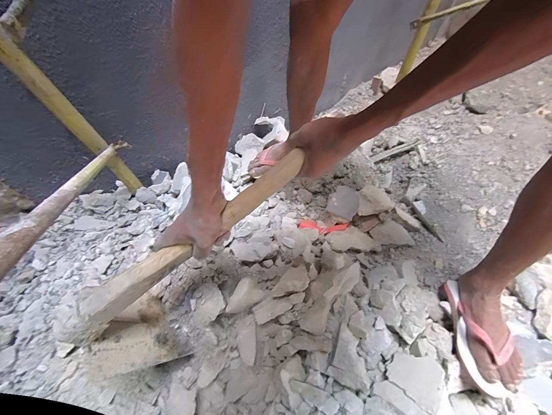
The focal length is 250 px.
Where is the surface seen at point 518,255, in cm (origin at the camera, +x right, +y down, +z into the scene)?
(47.5, 9.4, 48.1)

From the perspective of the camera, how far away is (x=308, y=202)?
0.828 m

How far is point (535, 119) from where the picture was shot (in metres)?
0.817

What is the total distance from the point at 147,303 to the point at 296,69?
619mm

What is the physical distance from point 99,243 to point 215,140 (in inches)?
23.52

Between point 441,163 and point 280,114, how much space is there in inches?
24.89

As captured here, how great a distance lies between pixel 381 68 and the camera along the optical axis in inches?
45.76

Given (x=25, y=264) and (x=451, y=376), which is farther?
(x=25, y=264)

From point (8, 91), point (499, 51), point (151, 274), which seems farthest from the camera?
point (8, 91)

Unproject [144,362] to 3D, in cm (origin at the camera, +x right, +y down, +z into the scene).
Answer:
(-23.4, 27.6, 43.7)

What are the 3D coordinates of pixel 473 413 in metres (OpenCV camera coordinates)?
(0.412, 0.431, 0.513)

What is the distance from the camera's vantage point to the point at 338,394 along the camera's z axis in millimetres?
500

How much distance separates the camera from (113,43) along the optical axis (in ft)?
1.951

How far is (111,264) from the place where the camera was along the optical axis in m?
0.638

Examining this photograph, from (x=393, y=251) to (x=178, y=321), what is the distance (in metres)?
0.628

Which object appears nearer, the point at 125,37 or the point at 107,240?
the point at 125,37

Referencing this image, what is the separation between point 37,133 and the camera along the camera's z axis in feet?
2.007

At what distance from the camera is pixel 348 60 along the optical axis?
1.068 meters

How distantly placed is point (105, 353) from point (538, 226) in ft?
2.506

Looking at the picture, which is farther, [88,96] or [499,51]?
[88,96]

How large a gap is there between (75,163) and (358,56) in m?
1.148

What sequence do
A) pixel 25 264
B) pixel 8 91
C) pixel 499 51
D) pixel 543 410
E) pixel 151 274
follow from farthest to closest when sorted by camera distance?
pixel 25 264 > pixel 8 91 > pixel 543 410 > pixel 151 274 > pixel 499 51

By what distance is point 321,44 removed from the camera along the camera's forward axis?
49.7 cm
